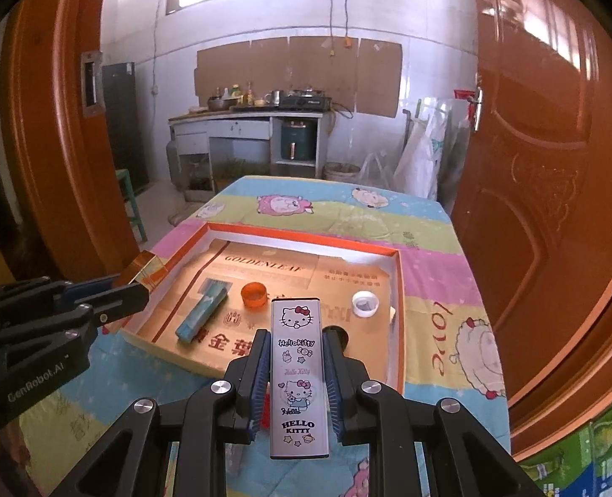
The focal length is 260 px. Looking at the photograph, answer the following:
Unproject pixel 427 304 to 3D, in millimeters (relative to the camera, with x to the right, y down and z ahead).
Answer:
(159, 70, 308)

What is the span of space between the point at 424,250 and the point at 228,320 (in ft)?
1.093

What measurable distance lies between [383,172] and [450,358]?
124.8 cm

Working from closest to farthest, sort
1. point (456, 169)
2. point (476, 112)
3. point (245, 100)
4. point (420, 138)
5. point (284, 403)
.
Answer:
point (284, 403) → point (476, 112) → point (420, 138) → point (456, 169) → point (245, 100)

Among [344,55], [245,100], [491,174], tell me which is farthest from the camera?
[245,100]

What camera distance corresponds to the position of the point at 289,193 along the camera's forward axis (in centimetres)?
59.0

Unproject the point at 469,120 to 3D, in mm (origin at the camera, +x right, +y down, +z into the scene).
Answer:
(664, -536, 812)

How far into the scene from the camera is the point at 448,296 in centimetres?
32.2

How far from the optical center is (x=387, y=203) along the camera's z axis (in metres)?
0.568

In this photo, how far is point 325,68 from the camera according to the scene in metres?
1.701

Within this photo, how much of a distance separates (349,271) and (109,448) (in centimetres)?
33.1

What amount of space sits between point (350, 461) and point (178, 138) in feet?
7.189

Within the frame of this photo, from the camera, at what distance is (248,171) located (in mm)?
1947

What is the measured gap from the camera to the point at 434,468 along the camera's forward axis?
48mm

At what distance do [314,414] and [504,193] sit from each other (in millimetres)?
816

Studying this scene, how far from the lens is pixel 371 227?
0.469 meters

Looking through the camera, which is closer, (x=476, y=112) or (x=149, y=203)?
(x=476, y=112)

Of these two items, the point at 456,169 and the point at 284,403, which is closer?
the point at 284,403

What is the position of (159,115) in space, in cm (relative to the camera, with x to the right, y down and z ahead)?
(-151.6, -144.8, 216.6)

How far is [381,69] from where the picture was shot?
63.37 inches

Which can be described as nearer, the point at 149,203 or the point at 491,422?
the point at 491,422

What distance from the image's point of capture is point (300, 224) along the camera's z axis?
464 millimetres

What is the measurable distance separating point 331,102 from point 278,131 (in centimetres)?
54.8
